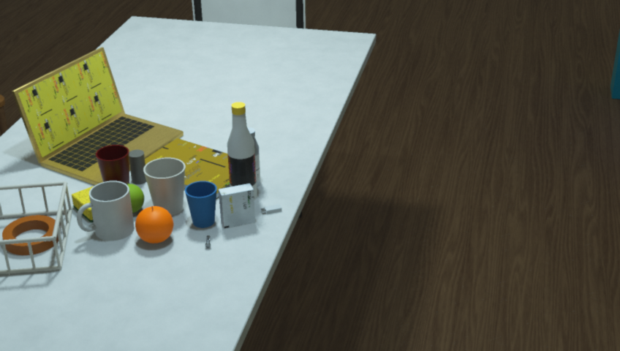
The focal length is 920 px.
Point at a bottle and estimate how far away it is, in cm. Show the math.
Position in the image: (241, 151)
Endpoints: (237, 101), (243, 184)
Span in pixels = sqrt((243 - 237)^2 + (184 - 101)^2) = 83 px
True span: about 18.8 cm
Distance = focal length * true span / span in pixels = 920 * 18.8 / 83 = 208.4 cm
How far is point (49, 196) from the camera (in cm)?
210.1
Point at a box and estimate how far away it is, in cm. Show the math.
Position in the image: (237, 205)
Endpoints: (220, 207), (253, 204)
Span in pixels = sqrt((253 - 220)^2 + (207 - 204)^2) = 33 px
True span: about 7.2 cm
Distance = focal length * true span / span in pixels = 920 * 7.2 / 33 = 200.7 cm
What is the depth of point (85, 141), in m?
2.300
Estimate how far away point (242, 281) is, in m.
1.814
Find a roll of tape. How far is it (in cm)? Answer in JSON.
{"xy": [27, 226], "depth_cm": 197.5}
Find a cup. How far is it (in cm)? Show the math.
Position in the image: (114, 163)
Endpoints: (98, 164), (129, 164)
Span in pixels = 129 - 98 = 31 px
True span: about 6.6 cm
Distance = focal length * true span / span in pixels = 920 * 6.6 / 31 = 195.9 cm
